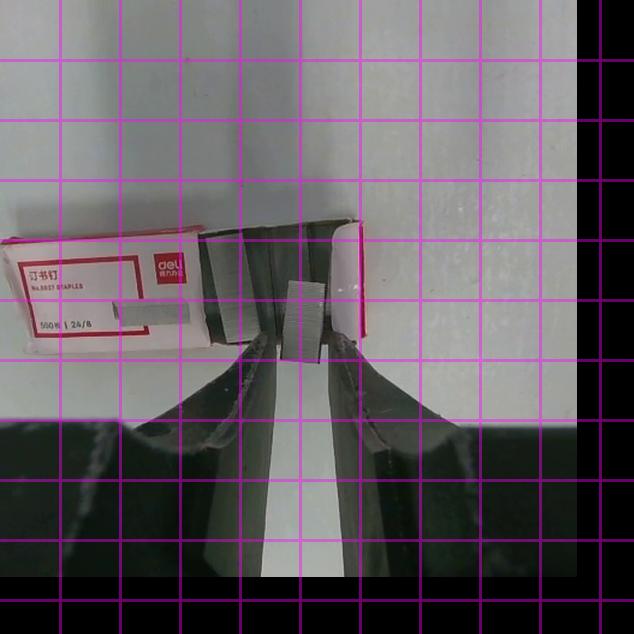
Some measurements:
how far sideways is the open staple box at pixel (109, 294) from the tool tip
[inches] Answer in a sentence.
The lateral move that lines the hand up with the open staple box at pixel (109, 294) is 2.5 in to the left.
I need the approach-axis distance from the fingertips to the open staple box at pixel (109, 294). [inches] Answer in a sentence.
The forward distance from the fingertips along the gripper's axis to the open staple box at pixel (109, 294) is 0.7 in.
